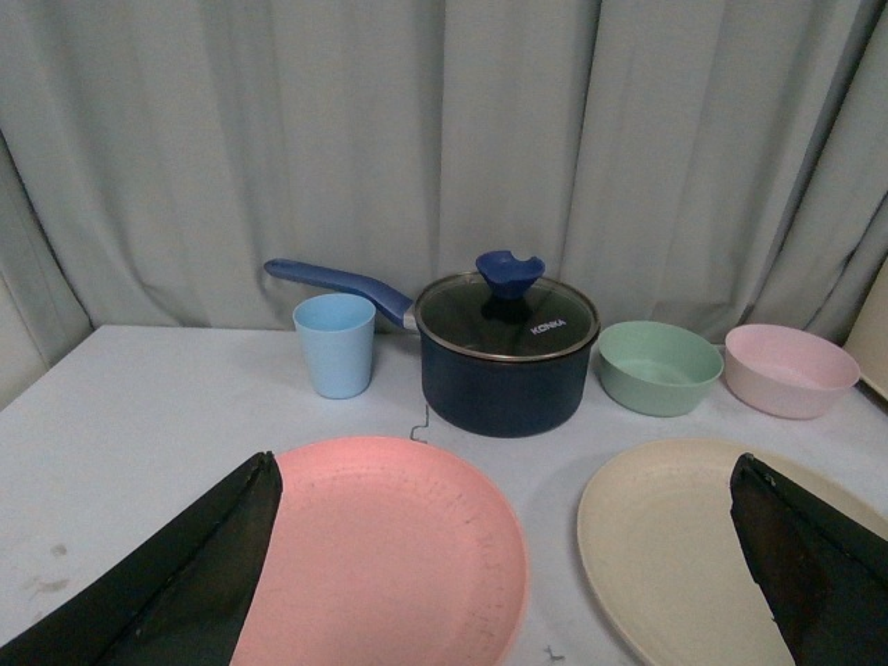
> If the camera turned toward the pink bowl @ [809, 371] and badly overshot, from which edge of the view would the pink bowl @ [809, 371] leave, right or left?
Left.
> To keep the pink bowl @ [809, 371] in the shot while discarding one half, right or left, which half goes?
Left.
